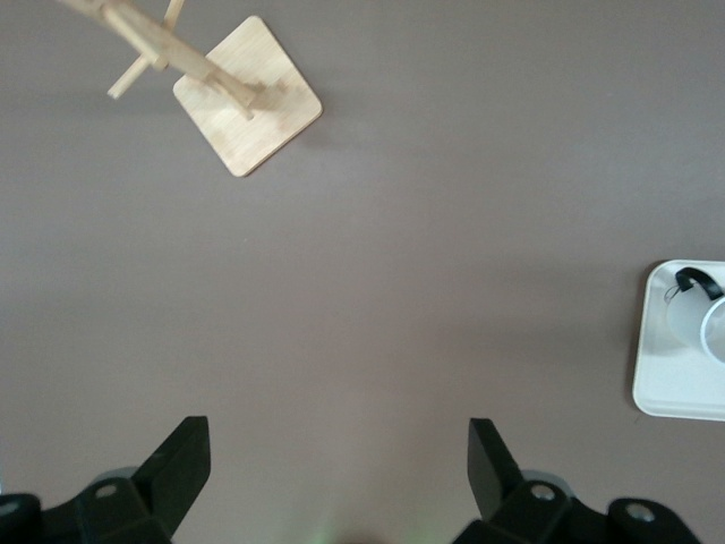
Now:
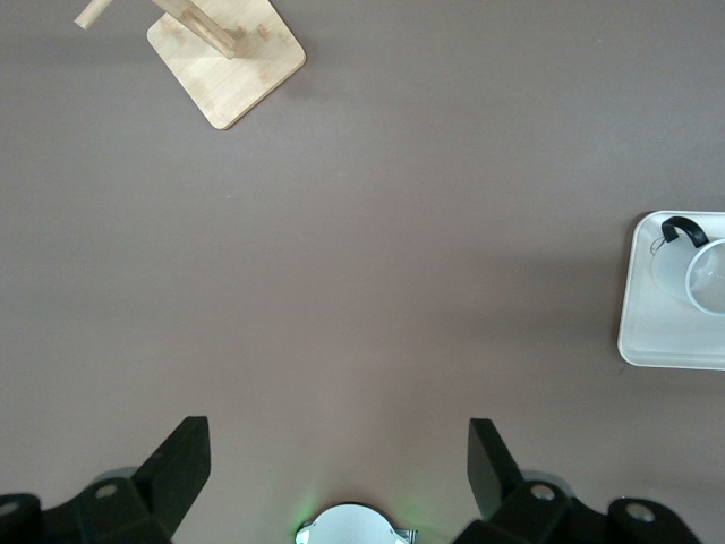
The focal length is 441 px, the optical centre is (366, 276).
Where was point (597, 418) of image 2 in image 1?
[612, 467]
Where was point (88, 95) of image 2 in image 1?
[117, 144]
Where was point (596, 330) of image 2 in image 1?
[609, 377]
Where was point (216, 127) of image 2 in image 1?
[236, 174]
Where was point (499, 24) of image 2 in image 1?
[509, 78]
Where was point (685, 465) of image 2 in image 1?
[708, 520]
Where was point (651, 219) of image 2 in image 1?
[665, 268]
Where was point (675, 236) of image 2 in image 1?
[690, 286]
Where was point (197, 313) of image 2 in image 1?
[213, 352]
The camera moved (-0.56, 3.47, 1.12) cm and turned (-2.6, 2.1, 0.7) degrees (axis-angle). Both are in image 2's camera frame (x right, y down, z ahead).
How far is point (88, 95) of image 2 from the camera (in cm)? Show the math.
Same point in image 1: (117, 144)
Lens distortion: small
Corrected for the turn = (117, 144) rotated by (2.6, -2.1, -0.7) degrees = (89, 122)
Parallax in y = 122 − 95 = 27 px
Pixels from centre = 122 − 276 = -154 px
Depth = (focal length × move down − pixels from centre × move ahead) ÷ parallax = (441 × 3.47 − (-154) × 1.12) ÷ 27 = (1530.27 − (-172.48)) ÷ 27 = 1702.75 ÷ 27 = 63.1 cm
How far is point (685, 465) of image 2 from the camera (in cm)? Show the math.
Same point in image 1: (708, 520)
Lens distortion: small
Corrected for the turn = (708, 520) rotated by (2.6, -2.1, -0.7) degrees = (678, 485)
Parallax in y = 485 − 465 = 20 px
Pixels from centre = 485 − 276 = 209 px
Depth = (focal length × move down − pixels from centre × move ahead) ÷ parallax = (441 × 3.47 − 209 × 1.12) ÷ 20 = (1530.27 − 234.08) ÷ 20 = 1296.19 ÷ 20 = 64.8 cm
